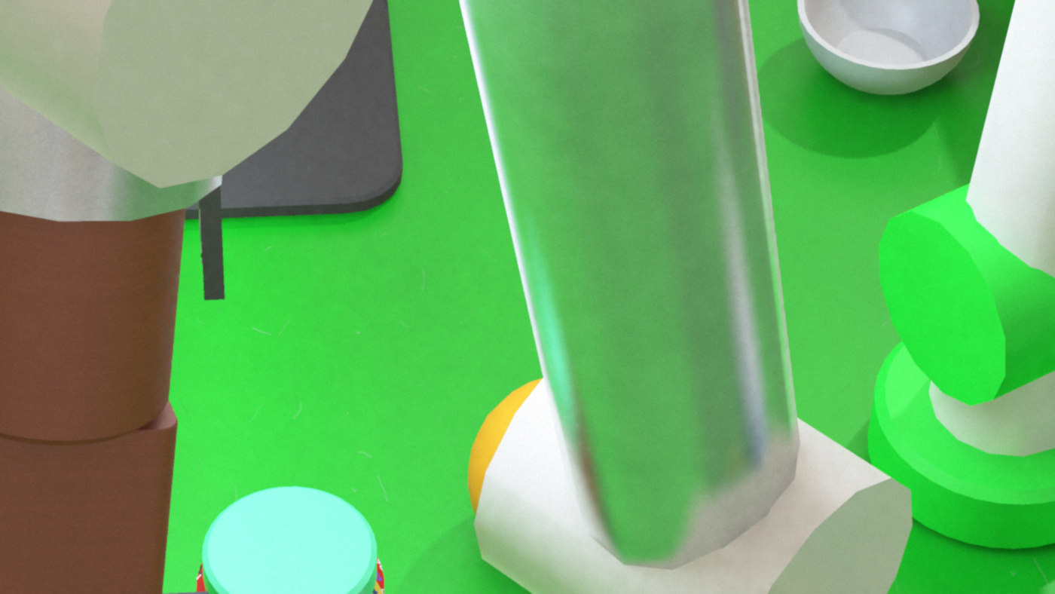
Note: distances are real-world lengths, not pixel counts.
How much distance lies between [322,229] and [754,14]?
0.246 m

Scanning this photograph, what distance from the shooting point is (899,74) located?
1.614m

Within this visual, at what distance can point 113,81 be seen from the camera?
32.56 inches

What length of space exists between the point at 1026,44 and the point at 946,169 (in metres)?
0.316

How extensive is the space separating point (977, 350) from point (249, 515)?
0.289 meters

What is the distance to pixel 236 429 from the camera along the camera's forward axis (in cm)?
149.3

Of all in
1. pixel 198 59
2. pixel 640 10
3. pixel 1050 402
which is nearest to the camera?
pixel 198 59

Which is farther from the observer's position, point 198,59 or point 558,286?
point 558,286

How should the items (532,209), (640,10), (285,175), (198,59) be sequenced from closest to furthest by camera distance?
(198,59) < (640,10) < (532,209) < (285,175)

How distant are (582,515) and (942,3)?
536mm

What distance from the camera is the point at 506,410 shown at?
141.4 centimetres

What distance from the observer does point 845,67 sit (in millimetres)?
1619

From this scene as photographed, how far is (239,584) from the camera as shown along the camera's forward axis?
4.244ft

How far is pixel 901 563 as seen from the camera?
57.22 inches

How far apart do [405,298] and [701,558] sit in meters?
0.385

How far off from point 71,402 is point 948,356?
577mm

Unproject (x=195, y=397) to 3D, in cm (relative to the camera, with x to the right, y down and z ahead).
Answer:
(-13.8, 4.2, 150.5)

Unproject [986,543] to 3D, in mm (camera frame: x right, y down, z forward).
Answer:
(185, 99, 1454)

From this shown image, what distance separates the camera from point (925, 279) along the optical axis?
1401 millimetres

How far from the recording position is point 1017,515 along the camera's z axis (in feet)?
4.727

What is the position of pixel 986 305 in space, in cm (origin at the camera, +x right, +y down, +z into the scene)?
(17.4, 0.3, 136.9)

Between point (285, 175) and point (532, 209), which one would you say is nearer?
point (532, 209)

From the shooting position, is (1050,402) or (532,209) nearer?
(532,209)
